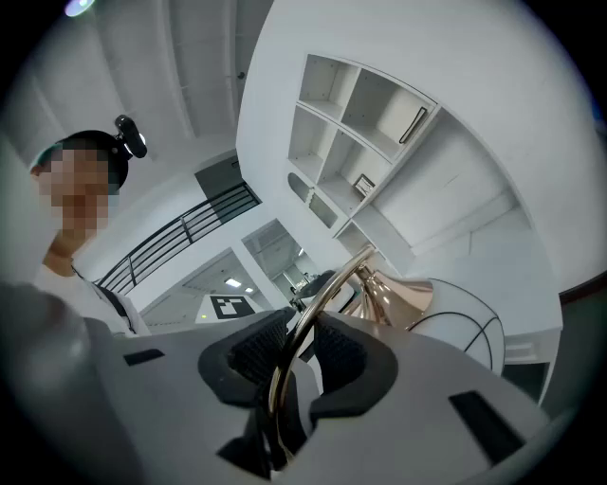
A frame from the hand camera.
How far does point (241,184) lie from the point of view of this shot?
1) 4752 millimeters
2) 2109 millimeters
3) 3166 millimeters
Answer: 3) 3166 millimeters
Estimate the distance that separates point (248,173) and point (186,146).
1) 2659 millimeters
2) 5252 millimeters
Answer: 1) 2659 millimeters
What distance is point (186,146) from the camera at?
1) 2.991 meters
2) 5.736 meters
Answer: 1) 2.991 meters
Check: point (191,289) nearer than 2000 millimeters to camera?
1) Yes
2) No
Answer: 2) No
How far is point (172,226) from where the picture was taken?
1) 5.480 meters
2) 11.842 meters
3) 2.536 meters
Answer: 3) 2.536 meters
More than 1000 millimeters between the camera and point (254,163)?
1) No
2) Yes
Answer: 2) Yes
